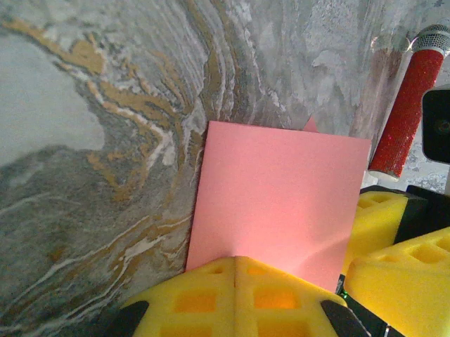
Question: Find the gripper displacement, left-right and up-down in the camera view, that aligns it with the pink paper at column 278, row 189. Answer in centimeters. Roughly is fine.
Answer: right by 2cm; up by 2cm

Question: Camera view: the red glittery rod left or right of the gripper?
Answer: right

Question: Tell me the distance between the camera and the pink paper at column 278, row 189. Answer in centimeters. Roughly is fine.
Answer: 10cm

